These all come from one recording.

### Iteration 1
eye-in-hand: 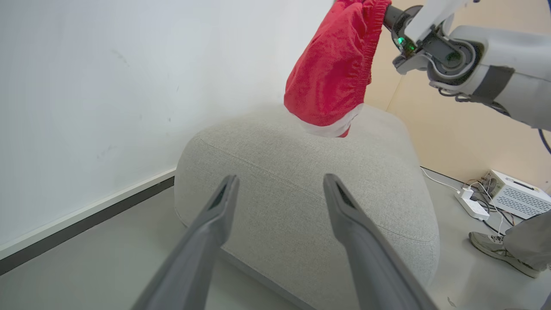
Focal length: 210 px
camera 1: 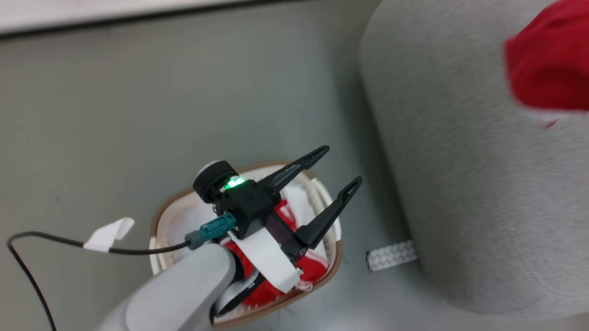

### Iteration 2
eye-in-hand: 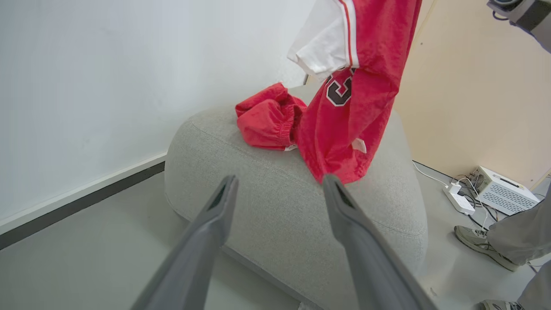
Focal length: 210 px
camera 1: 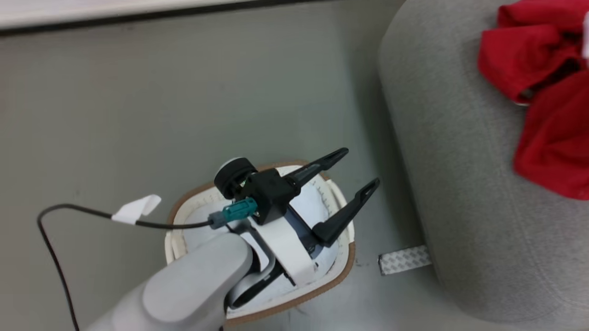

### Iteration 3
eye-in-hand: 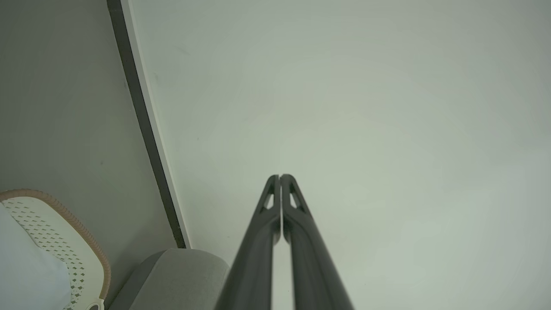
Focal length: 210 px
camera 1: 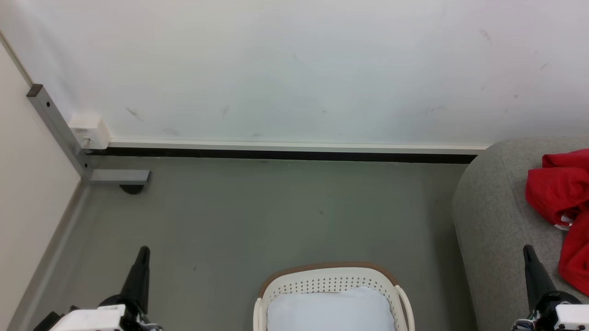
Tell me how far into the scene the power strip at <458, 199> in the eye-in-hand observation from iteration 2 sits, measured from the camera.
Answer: Around 113.3 cm
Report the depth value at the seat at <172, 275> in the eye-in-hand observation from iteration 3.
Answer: Around 62.5 cm
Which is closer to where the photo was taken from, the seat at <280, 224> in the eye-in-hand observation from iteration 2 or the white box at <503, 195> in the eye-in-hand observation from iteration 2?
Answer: The seat
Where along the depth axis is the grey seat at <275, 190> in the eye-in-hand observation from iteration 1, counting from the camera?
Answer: Around 38.4 cm
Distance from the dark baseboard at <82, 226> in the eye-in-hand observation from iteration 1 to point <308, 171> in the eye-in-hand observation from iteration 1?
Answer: Around 60.4 cm
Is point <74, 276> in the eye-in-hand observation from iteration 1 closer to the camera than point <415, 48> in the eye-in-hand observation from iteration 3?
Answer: Yes
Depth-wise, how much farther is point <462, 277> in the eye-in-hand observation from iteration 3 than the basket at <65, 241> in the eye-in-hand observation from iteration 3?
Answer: Around 66.8 cm
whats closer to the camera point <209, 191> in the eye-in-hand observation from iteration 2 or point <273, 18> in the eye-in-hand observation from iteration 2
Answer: Point <209, 191> in the eye-in-hand observation from iteration 2
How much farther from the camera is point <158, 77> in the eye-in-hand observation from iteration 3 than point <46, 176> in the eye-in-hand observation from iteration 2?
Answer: 20.5 cm
